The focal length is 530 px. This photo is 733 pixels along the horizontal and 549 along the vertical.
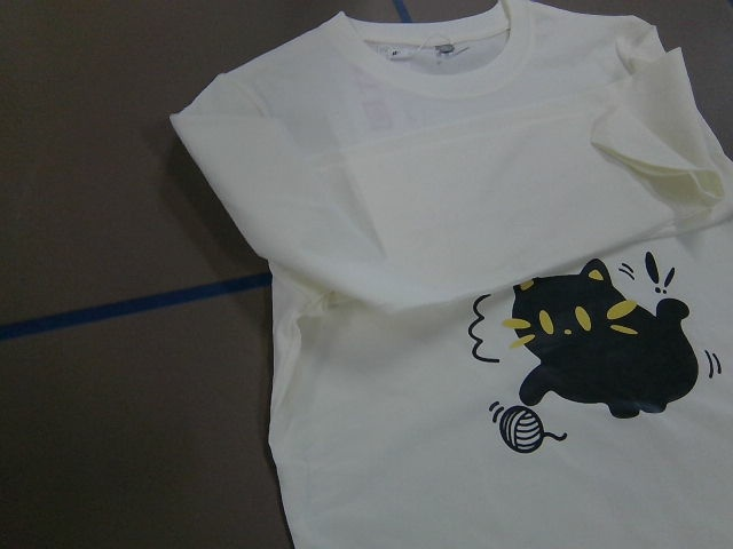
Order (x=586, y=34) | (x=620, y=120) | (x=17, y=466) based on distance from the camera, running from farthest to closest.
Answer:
(x=586, y=34)
(x=620, y=120)
(x=17, y=466)

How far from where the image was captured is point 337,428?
331mm

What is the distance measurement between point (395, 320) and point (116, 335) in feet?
0.59

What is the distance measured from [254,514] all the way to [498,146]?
33.3cm

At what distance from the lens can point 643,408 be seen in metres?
0.38

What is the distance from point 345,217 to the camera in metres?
0.39

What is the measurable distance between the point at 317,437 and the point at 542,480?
0.477ft

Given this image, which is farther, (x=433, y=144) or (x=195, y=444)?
(x=433, y=144)

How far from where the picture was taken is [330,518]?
1.019 feet

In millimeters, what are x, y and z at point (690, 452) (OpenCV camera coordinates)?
(225, 122, 370)

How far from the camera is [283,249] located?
362mm

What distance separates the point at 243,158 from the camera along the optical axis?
15.12 inches

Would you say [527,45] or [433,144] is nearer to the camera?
[433,144]

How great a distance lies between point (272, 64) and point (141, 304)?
225mm

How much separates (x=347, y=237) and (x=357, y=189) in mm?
42

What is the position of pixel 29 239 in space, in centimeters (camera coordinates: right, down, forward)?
(-21.8, -2.5, 34.2)

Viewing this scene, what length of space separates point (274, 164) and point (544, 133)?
0.24 meters

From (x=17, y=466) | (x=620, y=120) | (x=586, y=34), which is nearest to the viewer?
(x=17, y=466)

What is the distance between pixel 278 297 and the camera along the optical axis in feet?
1.17

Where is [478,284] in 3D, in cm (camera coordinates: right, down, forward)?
(8.1, 0.5, 39.0)

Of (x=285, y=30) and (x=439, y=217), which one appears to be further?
(x=285, y=30)

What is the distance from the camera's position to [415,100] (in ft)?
1.48

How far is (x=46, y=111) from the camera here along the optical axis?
1.251ft
